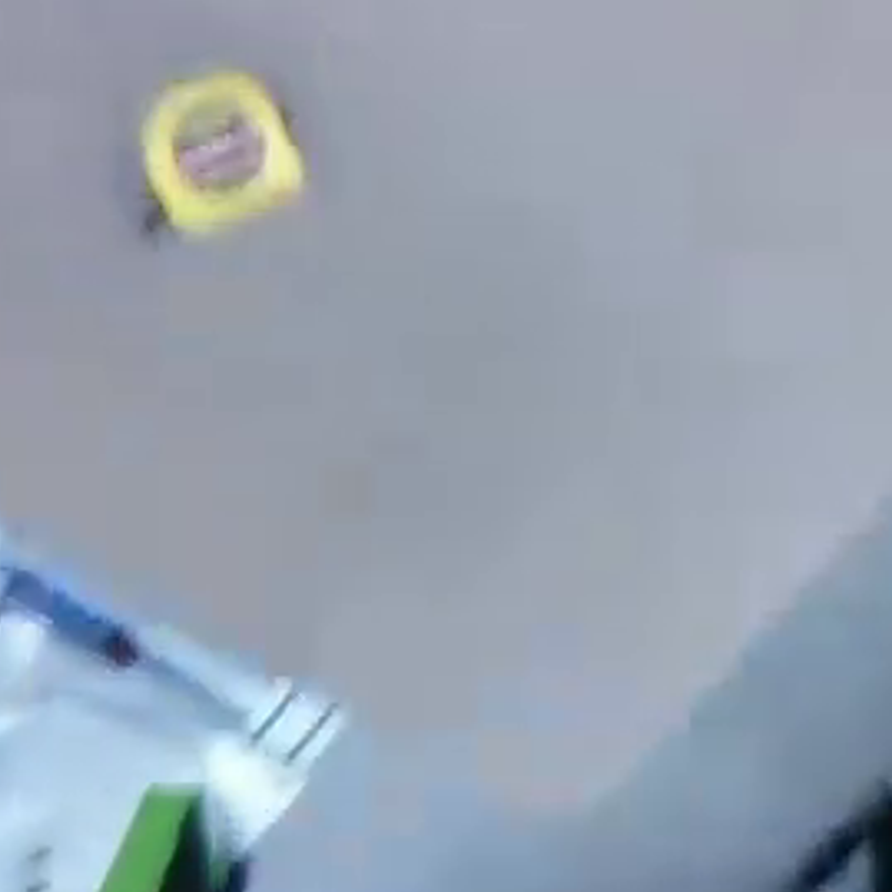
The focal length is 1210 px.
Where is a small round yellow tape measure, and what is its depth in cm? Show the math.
Location: (217, 147)
Endpoints: (147, 175), (285, 129)
Apparent size = √((285 − 147)² + (175 − 129)²) = 145 px
Actual size ≈ 6.1 cm
Depth = focal length × actual size ÷ apparent size = 1210 × 6.1 ÷ 145 = 50.9 cm
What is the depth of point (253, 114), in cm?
47.8
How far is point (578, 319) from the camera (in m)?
0.58
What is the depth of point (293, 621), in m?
0.59
